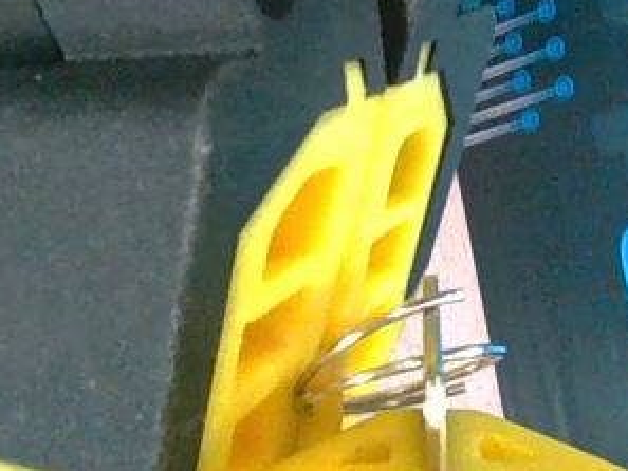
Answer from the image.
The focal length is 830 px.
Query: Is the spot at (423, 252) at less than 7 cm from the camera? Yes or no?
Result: no
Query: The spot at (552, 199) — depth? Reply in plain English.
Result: Close to 70.6 cm.
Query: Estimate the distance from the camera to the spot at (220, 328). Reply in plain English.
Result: The spot at (220, 328) sits about 6.6 cm away.
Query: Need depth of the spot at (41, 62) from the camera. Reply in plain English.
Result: 6.8 cm from the camera.
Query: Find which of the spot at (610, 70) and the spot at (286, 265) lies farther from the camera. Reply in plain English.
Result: The farther one is the spot at (610, 70).
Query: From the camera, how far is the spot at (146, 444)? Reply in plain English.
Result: The spot at (146, 444) sits about 6.7 cm away.
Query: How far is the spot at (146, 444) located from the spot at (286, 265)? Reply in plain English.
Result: That's roughly 1.8 cm.
